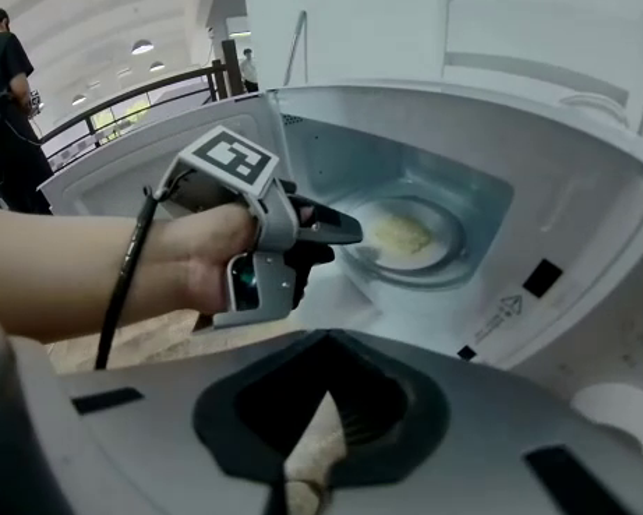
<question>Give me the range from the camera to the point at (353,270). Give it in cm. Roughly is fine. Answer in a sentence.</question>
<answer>I'd say 29 cm.</answer>
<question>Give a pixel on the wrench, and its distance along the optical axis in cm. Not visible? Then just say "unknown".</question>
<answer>unknown</answer>
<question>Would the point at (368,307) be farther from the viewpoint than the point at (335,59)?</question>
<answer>no</answer>
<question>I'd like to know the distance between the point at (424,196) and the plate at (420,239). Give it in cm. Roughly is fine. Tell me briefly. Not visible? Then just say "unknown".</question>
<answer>Best guess: 13 cm.</answer>
